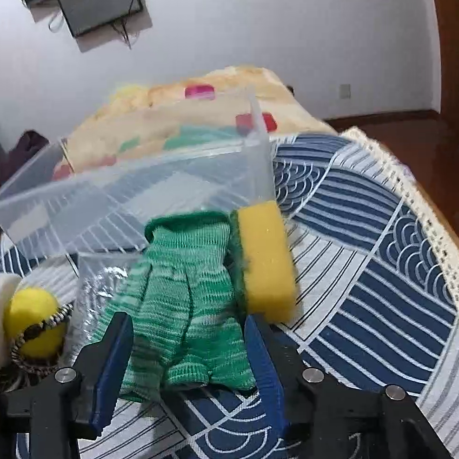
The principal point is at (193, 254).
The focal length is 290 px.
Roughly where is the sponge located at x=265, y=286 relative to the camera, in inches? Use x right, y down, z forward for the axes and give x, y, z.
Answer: 1.5, 0.6, 5.3
